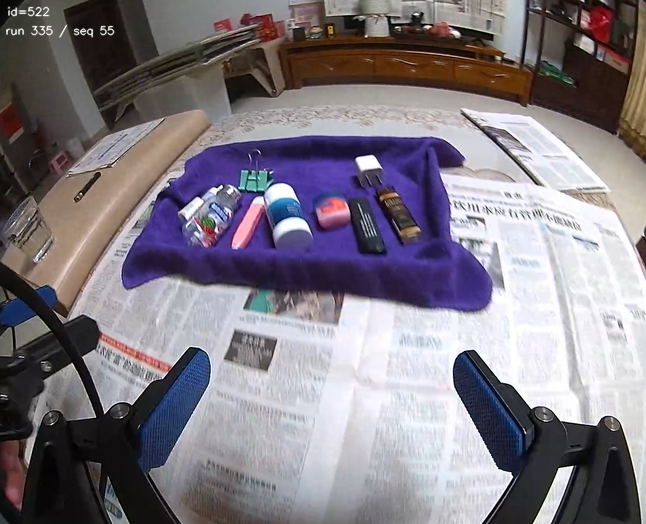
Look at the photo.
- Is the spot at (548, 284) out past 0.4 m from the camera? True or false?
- false
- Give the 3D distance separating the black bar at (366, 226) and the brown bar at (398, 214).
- I'd say 0.037 m.
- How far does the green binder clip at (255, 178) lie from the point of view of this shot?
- Roughly 0.347 m.
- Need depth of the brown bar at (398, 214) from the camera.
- I'd estimate 0.280 m.
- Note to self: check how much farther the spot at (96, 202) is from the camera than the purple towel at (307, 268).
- 0.129 m farther.
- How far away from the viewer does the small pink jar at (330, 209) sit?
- Its depth is about 0.284 m.
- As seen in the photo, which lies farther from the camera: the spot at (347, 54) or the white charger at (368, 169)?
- My answer is the spot at (347, 54).
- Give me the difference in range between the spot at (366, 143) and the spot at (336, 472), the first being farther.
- The gap is 0.191 m.
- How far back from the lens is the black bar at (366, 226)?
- 0.274 m.
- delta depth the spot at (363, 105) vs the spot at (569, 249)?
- Approximately 0.276 m.
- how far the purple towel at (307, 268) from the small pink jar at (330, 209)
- About 0.079 m apart.
